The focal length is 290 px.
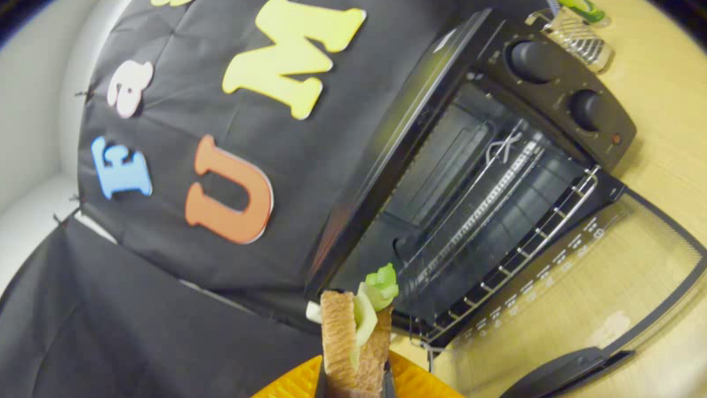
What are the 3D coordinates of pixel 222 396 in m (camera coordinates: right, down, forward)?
(-0.369, 0.597, 0.531)

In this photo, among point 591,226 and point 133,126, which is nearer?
point 591,226

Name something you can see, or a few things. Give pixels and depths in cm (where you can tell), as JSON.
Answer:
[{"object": "sandwich", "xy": [353, 354], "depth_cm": 11.3}, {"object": "open toaster oven", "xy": [488, 185]}]

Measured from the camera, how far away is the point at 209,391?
530 mm

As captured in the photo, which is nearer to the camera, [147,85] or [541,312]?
[541,312]

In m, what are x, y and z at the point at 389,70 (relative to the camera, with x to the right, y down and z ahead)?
(0.078, -0.337, 0.581)

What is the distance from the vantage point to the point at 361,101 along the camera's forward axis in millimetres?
620

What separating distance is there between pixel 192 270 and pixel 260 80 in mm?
726

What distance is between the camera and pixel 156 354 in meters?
0.56

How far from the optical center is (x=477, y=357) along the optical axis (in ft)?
0.77

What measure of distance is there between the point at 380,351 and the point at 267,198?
26.61 inches

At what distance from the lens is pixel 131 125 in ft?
2.43

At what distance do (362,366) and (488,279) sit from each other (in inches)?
8.83

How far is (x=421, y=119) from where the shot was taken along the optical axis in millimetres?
193

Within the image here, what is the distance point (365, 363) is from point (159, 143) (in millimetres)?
948

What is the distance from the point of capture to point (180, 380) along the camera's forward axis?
52.1cm

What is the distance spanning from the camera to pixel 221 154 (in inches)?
28.78

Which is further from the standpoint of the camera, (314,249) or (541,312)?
(314,249)
